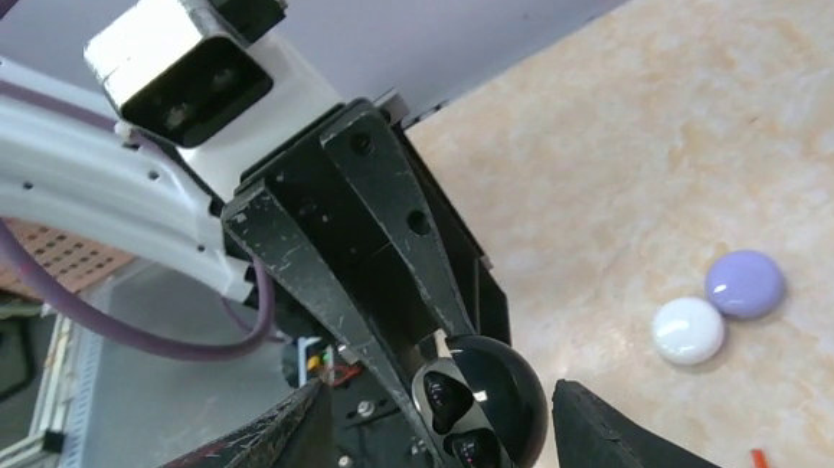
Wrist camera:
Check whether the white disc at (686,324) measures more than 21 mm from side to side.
Yep

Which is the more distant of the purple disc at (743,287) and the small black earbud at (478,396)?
The purple disc

